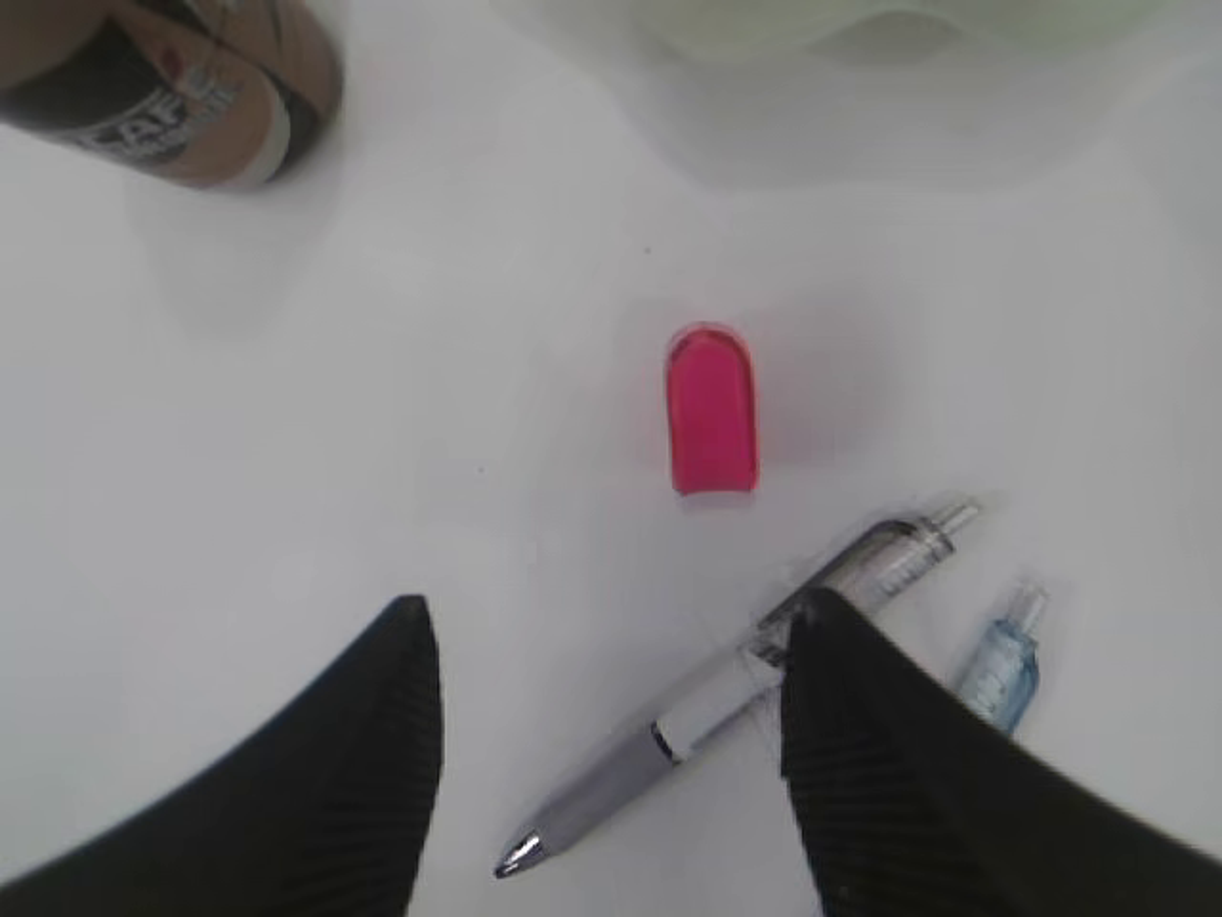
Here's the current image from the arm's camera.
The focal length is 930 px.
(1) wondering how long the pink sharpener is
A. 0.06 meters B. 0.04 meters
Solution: B
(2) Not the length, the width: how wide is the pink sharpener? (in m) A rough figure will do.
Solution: 0.02 meters.
